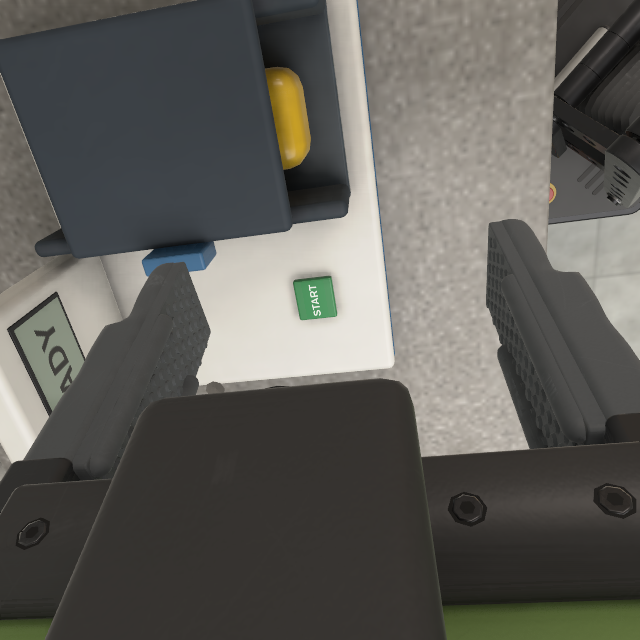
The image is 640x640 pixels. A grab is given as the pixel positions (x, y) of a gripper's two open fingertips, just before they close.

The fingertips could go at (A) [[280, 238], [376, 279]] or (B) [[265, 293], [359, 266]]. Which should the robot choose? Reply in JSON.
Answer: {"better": "B", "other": "misses"}

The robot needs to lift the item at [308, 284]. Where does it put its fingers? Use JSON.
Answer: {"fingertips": [[301, 254], [330, 336]]}

